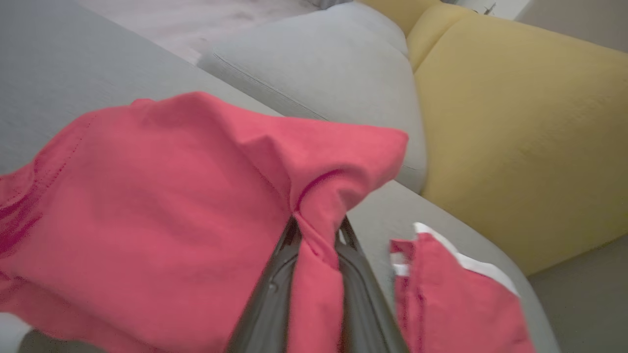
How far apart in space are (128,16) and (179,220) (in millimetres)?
1519

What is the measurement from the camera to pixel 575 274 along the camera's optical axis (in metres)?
0.47

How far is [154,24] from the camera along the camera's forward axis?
1120 millimetres

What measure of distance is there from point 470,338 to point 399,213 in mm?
156

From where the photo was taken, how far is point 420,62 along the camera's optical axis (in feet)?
4.38

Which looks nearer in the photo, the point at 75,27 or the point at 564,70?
the point at 75,27

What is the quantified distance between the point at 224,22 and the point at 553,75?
5.594ft

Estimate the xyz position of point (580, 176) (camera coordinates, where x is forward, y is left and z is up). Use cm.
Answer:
(36.6, -42.4, 3.2)

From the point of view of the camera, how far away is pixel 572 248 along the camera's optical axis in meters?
0.45

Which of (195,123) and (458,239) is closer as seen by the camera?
(195,123)

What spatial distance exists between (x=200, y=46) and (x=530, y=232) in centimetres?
143.9

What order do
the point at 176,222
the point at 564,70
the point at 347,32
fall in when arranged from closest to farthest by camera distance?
the point at 176,222, the point at 564,70, the point at 347,32

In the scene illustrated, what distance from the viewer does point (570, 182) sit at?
375 millimetres

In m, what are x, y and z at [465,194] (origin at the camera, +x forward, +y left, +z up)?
(0.482, -0.303, 0.002)

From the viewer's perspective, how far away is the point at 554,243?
1.482 feet

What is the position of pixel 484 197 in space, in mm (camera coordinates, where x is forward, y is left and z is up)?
(456, -324, -2)

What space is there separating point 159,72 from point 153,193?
0.27 metres

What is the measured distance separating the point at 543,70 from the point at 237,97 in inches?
21.81

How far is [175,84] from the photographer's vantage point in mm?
291

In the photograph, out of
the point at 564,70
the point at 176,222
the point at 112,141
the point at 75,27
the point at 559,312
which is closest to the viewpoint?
the point at 176,222

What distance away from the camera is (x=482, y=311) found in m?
0.21

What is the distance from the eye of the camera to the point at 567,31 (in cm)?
83.8

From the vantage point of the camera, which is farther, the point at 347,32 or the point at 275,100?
the point at 347,32
